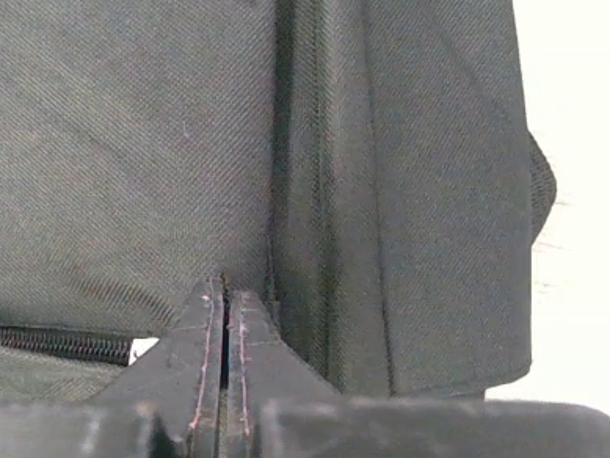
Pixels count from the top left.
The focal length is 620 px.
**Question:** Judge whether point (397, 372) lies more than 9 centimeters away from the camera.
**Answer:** yes

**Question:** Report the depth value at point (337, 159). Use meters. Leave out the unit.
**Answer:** 0.164

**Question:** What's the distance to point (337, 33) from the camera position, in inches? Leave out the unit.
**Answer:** 6.5

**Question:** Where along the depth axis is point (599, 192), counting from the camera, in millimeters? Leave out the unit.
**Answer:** 222

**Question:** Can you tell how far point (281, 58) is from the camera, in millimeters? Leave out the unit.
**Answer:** 171

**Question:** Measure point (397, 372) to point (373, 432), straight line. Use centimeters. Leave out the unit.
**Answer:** 14.0

